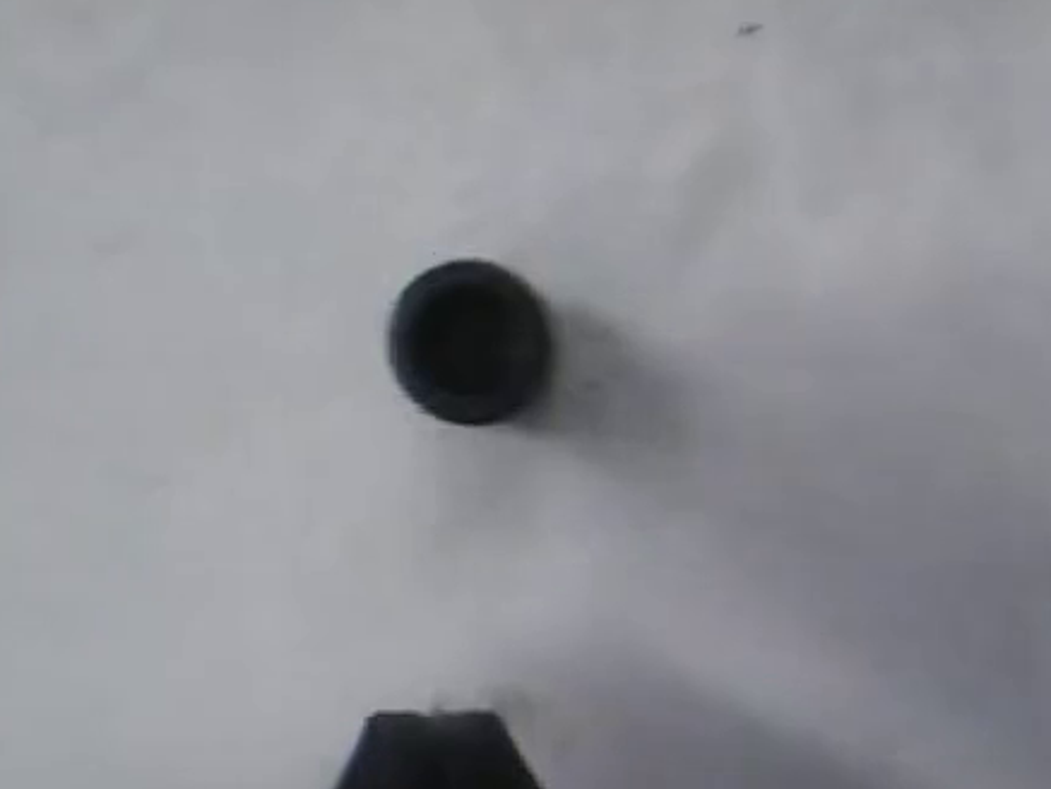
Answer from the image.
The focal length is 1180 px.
The width of the black sleeve is 0.018 meters.
